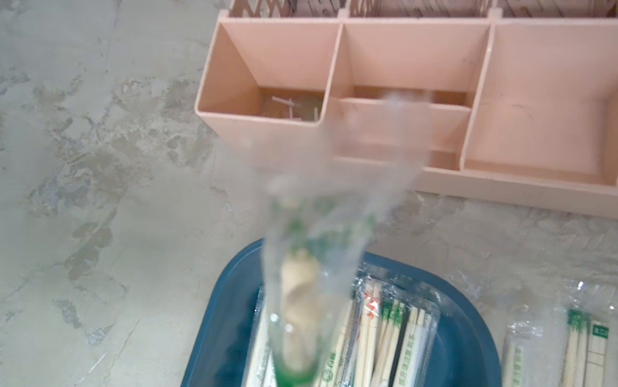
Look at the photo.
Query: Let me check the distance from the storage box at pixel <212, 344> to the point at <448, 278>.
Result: ~16.9 centimetres
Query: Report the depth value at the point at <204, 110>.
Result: ~22.9 centimetres
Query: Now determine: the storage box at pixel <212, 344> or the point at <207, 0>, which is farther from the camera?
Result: the point at <207, 0>
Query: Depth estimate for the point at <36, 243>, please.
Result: ~34.3 centimetres
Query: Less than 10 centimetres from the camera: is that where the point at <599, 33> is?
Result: nope
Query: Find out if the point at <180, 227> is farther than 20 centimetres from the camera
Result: yep
